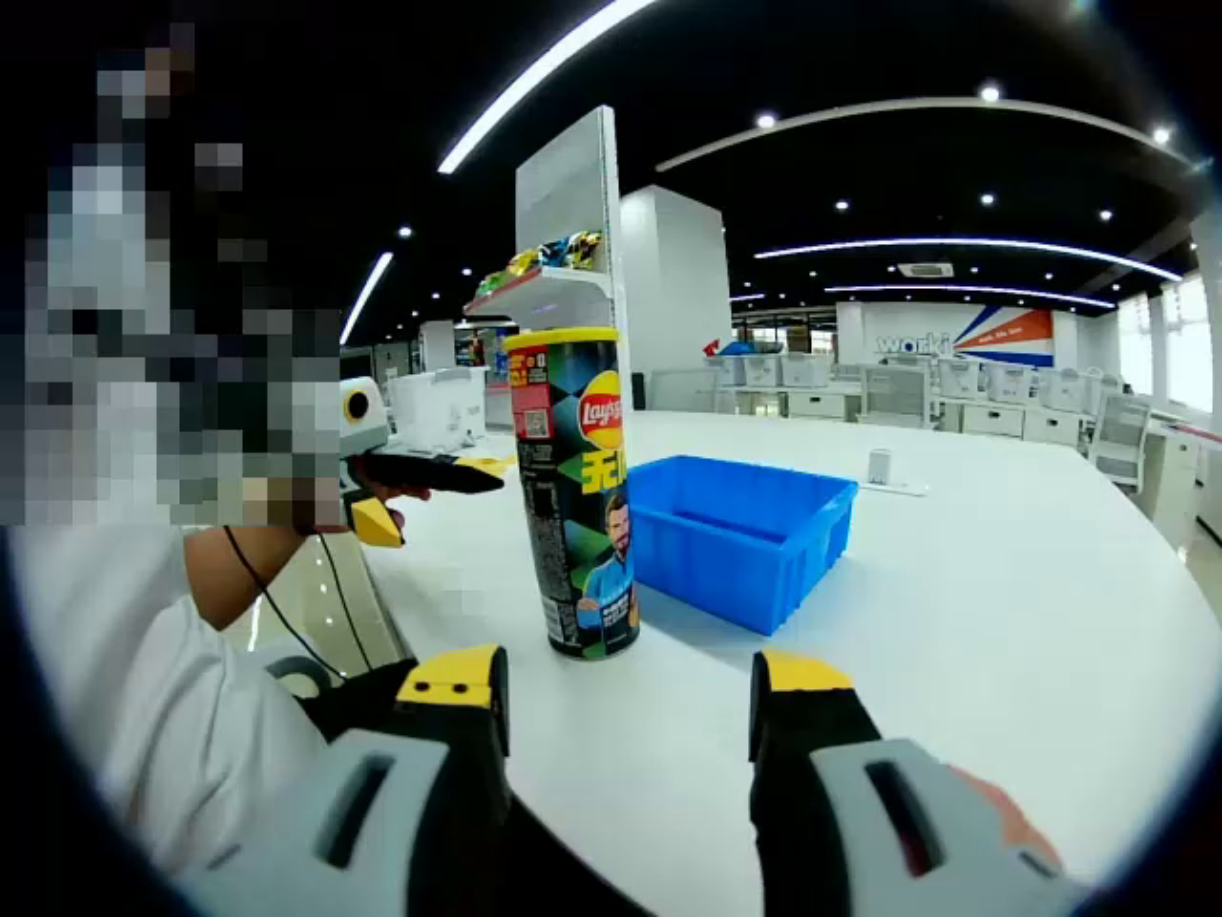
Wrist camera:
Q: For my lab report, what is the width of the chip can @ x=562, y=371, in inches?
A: 2.4 in
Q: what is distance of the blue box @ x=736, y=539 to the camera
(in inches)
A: 9.9 in
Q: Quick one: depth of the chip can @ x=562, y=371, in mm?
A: 206 mm
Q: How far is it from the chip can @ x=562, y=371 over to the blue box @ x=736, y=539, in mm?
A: 150 mm
